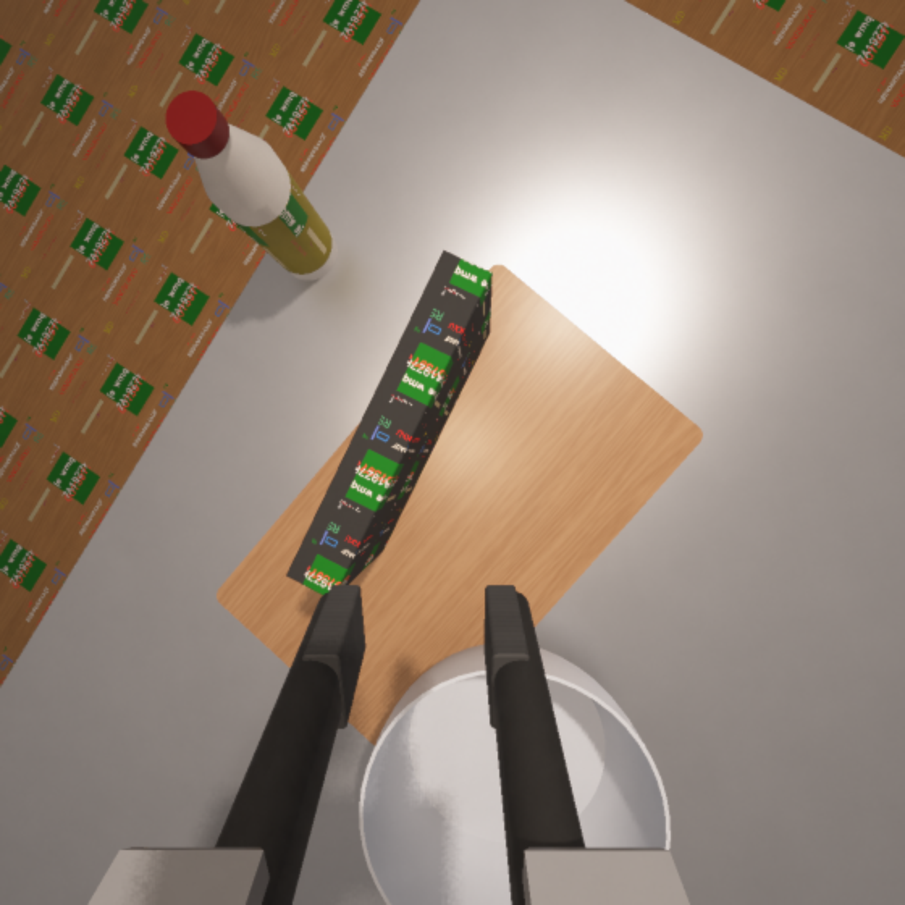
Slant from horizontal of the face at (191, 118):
0 deg
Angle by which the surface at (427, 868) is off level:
78 deg
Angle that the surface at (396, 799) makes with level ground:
72 deg
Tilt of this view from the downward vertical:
4 deg
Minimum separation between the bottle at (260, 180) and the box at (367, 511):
13 centimeters
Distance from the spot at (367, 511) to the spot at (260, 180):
22 centimeters
